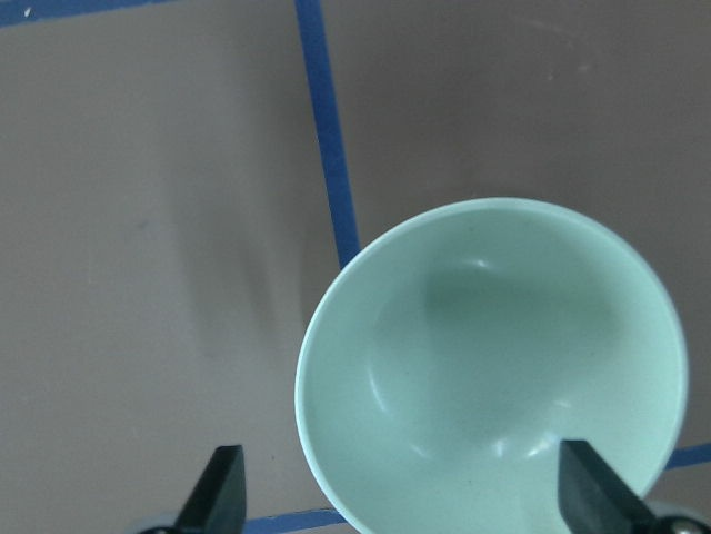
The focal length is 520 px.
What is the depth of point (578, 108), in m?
0.203
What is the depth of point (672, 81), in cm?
20.2
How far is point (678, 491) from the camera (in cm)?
23.2
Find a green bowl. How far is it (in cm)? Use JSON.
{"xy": [500, 328], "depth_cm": 21.6}
